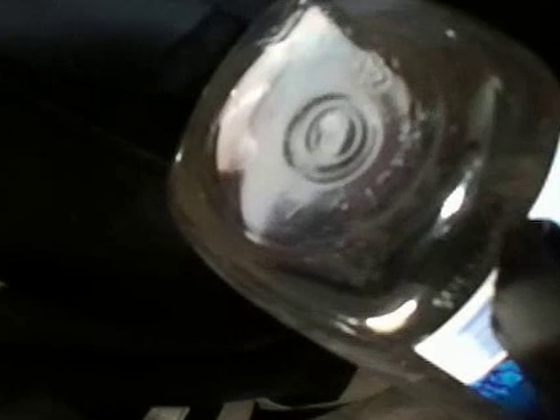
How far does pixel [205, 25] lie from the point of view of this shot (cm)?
23.8 cm

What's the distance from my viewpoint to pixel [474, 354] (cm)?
18.1 cm

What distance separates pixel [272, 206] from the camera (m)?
0.182 m

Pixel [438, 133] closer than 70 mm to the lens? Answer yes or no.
No

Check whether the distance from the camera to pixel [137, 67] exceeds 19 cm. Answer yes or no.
Yes

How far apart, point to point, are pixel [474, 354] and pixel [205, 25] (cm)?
10.3 cm

